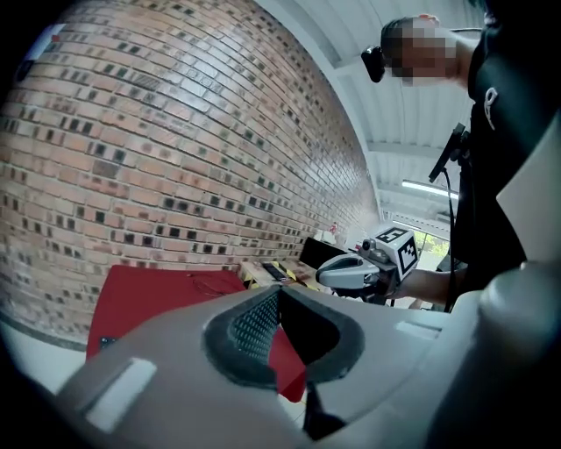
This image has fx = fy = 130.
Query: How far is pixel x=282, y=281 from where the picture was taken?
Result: It's roughly 72.6 centimetres from the lens.
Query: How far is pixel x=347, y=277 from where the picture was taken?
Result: It's roughly 19.4 centimetres from the lens.
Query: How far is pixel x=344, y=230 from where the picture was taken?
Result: It's roughly 191.7 centimetres from the lens.
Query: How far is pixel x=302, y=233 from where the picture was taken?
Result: It's roughly 116.3 centimetres from the lens.
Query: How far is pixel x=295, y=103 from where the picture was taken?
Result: It's roughly 70.9 centimetres from the lens.
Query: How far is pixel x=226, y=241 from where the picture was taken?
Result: It's roughly 68.7 centimetres from the lens.
